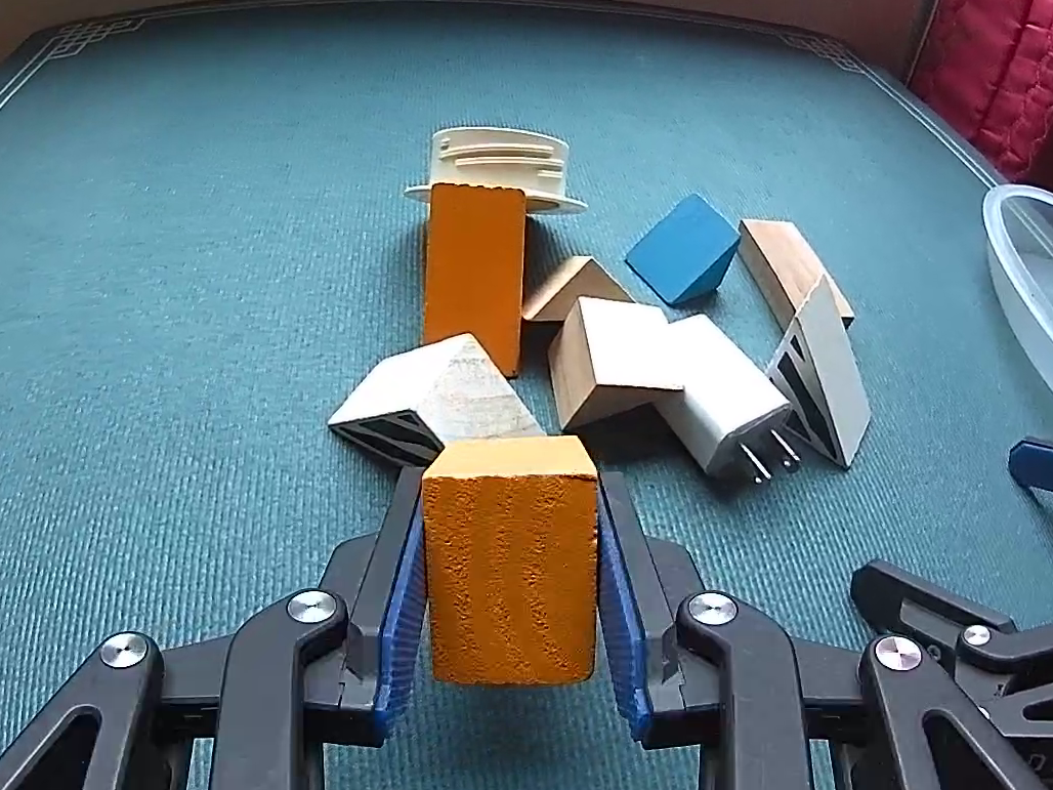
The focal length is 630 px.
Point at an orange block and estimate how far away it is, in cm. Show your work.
Pixel: (474, 223)
Edge pixels: (425, 276), (523, 281)
Size in the image = √((523 − 425)² + (281 − 276)²) = 98 px
Real size ≈ 3.2 cm
Distance = focal length × real size / size in the image = 630 × 3.2 / 98 = 20.6 cm
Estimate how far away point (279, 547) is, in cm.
15.8
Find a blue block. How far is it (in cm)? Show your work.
Pixel: (685, 255)
Edge pixels: (658, 223), (718, 284)
Size in the image = √((718 − 658)² + (284 − 223)²) = 86 px
Real size ≈ 3.5 cm
Distance = focal length × real size / size in the image = 630 × 3.5 / 86 = 25.6 cm
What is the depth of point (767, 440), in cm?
18.9
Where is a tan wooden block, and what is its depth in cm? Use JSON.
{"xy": [782, 260], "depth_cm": 24.9}
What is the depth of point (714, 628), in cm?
7.7
